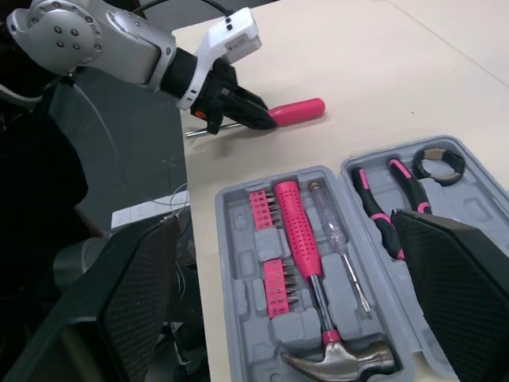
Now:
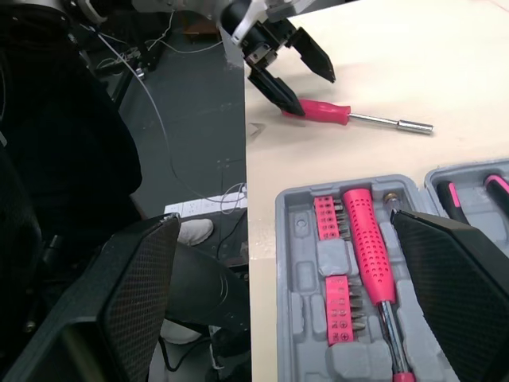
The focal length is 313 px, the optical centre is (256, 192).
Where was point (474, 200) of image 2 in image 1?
[381, 181]
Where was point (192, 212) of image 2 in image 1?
[141, 216]
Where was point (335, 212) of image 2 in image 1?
[268, 204]
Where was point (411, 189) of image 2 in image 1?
[330, 177]
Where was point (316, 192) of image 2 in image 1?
[250, 188]
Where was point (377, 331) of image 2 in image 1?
[308, 301]
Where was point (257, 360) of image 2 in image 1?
[211, 342]
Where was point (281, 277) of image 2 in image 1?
[225, 267]
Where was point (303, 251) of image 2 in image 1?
[243, 241]
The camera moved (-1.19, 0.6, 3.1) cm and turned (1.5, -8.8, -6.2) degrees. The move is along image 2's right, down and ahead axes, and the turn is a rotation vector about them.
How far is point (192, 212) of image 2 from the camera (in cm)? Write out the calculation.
Same point in image 1: (141, 216)
Lens distortion: small
Corrected for the turn = (141, 216) rotated by (-1.5, 8.8, 6.2) degrees = (191, 214)
Parallax in y = 214 - 212 = 2 px, too small to triangulate
Depth by eye ~ 123.3 cm
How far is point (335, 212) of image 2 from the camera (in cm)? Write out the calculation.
Same point in image 1: (268, 204)
Lens distortion: small
Corrected for the turn = (268, 204) rotated by (-1.5, 8.8, 6.2) degrees = (315, 216)
Parallax in x = 315 - 335 = -20 px
Pixels from centre = 315 - 256 = 59 px
Depth = (focal length * move right - pixels from centre * move ahead) / parallax = (313 * (-1.19) - 59 * 3.1) / (-20) = (-372.47 - 182.9) / (-20) = -555.37 / (-20) = 27.8 cm
